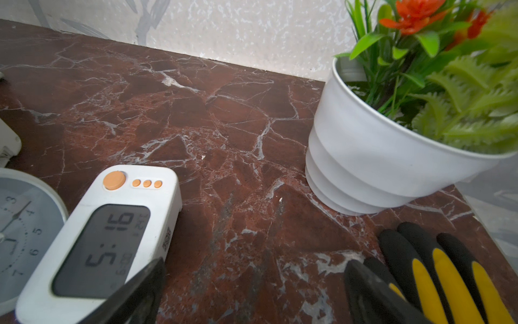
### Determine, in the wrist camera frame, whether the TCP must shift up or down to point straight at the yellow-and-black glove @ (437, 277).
Down

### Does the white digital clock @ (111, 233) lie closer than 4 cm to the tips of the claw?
No

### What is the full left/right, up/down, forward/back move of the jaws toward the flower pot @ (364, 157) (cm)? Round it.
Right: 8 cm, up: 3 cm and forward: 5 cm

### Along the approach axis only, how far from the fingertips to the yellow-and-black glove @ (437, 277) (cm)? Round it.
Roughly 3 cm

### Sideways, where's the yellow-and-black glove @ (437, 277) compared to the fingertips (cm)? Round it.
Right: 15 cm

